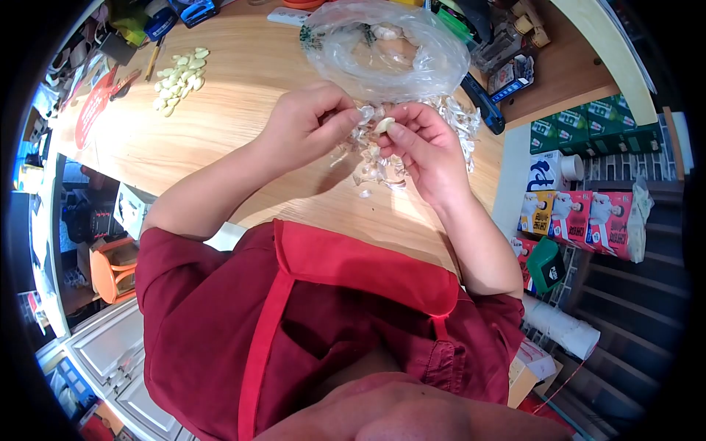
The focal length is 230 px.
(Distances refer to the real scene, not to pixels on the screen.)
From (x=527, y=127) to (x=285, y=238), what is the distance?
1666mm

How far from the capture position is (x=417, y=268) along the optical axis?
26.2cm

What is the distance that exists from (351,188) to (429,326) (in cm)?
19.5

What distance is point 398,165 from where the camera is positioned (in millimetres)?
296

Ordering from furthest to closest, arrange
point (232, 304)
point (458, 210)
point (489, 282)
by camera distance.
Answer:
point (489, 282), point (458, 210), point (232, 304)

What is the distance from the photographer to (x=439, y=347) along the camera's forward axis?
0.502ft

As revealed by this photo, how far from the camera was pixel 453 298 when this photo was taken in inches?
9.06

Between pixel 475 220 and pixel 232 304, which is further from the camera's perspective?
pixel 475 220

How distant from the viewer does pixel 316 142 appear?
0.191 meters

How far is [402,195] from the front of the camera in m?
0.301

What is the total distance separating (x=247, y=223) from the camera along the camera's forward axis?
0.287 m

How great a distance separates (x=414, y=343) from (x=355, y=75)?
0.322 meters

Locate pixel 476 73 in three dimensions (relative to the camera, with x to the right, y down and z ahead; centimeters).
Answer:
(21.8, -27.2, 29.4)

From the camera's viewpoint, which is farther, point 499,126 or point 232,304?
point 499,126

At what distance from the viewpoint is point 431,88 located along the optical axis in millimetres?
235

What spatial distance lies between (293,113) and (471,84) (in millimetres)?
298

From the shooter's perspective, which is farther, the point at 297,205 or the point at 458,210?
the point at 297,205

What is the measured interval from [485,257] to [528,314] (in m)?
1.131

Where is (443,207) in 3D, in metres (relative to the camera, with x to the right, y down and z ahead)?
(0.100, -0.019, 0.242)

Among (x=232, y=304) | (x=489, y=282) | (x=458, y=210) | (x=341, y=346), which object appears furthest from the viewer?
(x=489, y=282)

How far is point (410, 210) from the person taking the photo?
1.005ft

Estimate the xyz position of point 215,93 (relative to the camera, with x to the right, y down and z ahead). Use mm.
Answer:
(-214, -202, 254)

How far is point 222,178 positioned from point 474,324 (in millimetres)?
322
